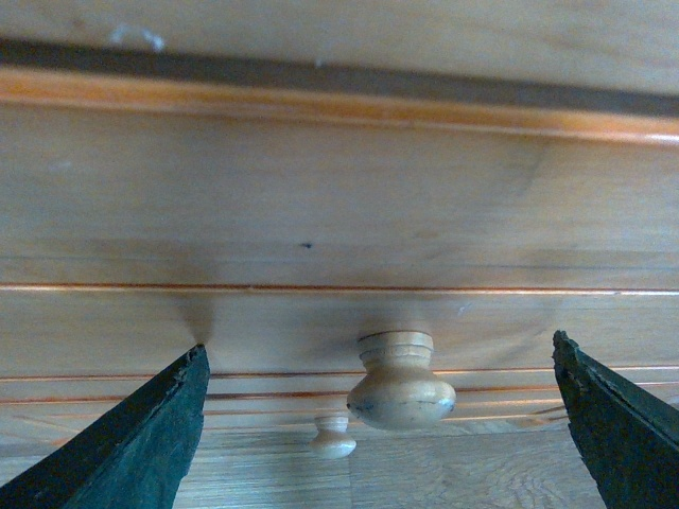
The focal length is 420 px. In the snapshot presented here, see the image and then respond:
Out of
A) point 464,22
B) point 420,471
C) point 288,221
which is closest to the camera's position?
point 464,22

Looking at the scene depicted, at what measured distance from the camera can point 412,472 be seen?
1.290 feet

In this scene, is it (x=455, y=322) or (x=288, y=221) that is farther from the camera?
(x=455, y=322)

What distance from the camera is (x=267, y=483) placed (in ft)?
1.232

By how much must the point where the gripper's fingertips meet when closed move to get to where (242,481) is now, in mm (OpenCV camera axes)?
(-95, 175, 273)

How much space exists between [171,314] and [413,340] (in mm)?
53

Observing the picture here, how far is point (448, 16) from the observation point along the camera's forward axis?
0.035m

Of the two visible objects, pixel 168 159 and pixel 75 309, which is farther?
pixel 75 309

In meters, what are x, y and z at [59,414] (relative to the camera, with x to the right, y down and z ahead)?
(-0.116, 0.064, 0.173)

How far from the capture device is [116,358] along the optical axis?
0.106m

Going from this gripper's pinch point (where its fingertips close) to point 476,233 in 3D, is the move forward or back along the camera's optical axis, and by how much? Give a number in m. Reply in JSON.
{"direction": "back", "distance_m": 0.040}

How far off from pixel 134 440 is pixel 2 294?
33mm

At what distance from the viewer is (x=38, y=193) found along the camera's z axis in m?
0.050

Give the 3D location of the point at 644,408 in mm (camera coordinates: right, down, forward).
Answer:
(54, 27, 75)

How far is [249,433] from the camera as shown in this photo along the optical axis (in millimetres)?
390

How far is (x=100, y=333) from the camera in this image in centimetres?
9.0

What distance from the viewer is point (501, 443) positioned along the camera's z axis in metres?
0.415

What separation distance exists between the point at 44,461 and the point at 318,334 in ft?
0.178

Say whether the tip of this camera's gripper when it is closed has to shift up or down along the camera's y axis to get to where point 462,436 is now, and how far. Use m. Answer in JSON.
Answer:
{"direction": "down", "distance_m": 0.152}

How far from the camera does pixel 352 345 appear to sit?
0.106 meters

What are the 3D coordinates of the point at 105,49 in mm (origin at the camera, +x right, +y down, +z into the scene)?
(-20, -18, 36)

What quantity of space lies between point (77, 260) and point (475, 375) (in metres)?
0.127

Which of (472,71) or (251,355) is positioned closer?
(472,71)

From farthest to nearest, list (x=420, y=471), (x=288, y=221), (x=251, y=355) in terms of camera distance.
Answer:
(x=420, y=471) → (x=251, y=355) → (x=288, y=221)

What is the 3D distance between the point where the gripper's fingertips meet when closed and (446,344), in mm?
22

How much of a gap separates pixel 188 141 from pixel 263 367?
88mm

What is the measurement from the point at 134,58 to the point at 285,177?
1.9 cm
